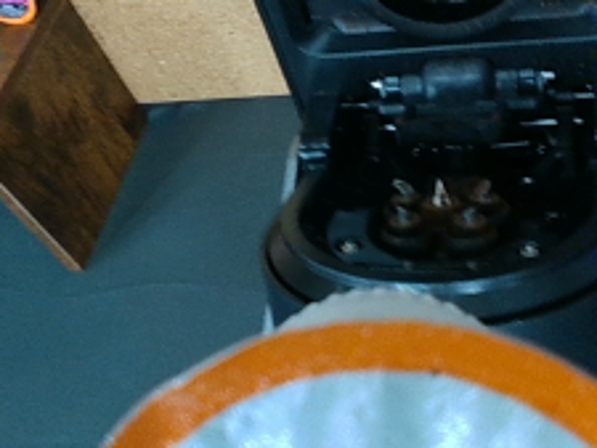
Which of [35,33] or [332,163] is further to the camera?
[35,33]

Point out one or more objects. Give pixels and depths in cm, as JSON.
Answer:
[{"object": "wooden box", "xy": [6, 102], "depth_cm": 58.8}]

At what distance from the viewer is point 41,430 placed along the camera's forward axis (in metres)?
0.572

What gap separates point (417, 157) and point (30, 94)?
43.1 cm

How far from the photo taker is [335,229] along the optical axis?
24.3cm

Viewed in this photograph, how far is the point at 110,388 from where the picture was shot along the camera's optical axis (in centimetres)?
57.6

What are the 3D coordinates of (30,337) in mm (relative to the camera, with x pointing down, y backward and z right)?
(87, -630, -205)

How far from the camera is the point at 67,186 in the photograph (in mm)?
653

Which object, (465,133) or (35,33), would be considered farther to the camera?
(35,33)

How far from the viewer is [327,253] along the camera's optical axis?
22.4cm

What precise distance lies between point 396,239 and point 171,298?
0.407 metres

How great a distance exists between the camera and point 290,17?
0.851 ft

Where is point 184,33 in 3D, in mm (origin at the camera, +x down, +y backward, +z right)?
(-157, -662, -94)

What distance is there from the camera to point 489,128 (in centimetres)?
25.2

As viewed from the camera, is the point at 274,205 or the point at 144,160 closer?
the point at 274,205

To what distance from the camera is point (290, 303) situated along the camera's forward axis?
0.217m

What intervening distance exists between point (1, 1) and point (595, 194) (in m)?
0.519

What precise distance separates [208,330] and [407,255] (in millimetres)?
375
